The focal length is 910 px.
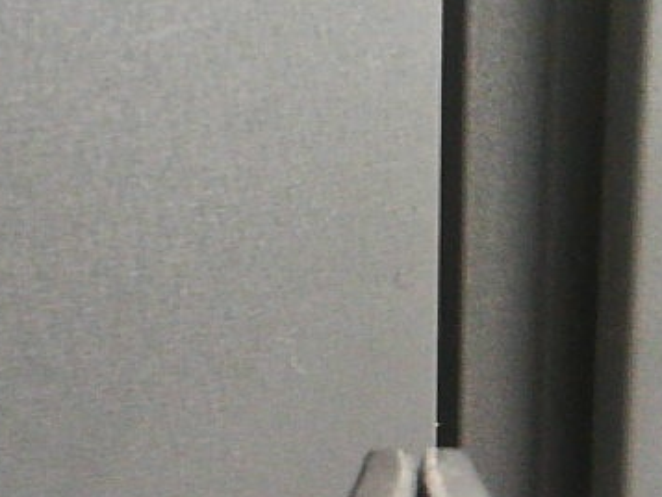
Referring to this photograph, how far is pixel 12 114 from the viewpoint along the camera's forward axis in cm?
13.6

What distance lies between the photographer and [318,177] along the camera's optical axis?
6.30 inches

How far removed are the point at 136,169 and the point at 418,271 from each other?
0.057 m

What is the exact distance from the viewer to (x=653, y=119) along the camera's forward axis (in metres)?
0.192

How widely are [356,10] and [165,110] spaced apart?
0.038 m

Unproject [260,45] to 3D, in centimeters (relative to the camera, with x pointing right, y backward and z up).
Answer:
(-1.1, -15.2, 3.3)

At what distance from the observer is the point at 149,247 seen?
0.485ft

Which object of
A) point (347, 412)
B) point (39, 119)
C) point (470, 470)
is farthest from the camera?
point (347, 412)

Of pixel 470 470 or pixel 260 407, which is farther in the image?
pixel 260 407

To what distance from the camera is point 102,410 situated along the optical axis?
148 millimetres

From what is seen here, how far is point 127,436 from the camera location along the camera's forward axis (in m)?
0.151

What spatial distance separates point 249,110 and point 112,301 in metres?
0.038

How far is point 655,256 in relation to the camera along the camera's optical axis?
19.8cm

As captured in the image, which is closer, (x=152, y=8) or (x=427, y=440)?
(x=152, y=8)

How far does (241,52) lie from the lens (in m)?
0.151

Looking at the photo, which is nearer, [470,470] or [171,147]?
[470,470]

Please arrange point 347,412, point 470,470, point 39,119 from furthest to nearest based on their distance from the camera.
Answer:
point 347,412 → point 39,119 → point 470,470

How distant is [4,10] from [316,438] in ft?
0.286

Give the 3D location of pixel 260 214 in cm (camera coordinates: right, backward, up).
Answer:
(-1.2, -15.6, 0.6)

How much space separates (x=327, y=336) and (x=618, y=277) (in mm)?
73

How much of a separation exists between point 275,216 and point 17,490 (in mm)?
58

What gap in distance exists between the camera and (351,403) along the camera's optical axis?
0.560 feet

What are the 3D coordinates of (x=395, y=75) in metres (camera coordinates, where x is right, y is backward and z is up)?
(0.012, -0.165, 0.031)
